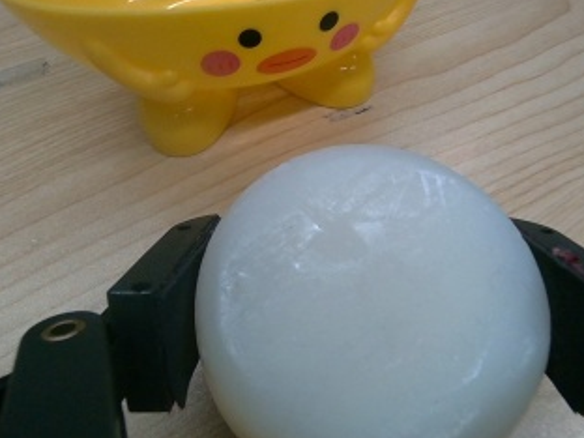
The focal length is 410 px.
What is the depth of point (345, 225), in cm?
7.3
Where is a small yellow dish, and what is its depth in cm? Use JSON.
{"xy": [188, 45], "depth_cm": 9.5}
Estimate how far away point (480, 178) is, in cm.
14.2
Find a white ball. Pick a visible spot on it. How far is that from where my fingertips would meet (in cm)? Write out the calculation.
Where the fingertips would meet: pixel (353, 246), depth ~ 11.4 cm
White ball: pixel (375, 313), depth ~ 6.7 cm
Forward = object depth - fingertip depth = 6.7 - 11.4 = -4.7 cm
Right of the fingertips ~ 0.0 cm
Down from the fingertips ~ 0.8 cm
Straight-line distance = sqrt(forward**2 + right**2 + down**2) = sqrt((-4.7)**2 + 0.0**2 + 0.8**2) = 4.8 cm
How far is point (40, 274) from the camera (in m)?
0.116
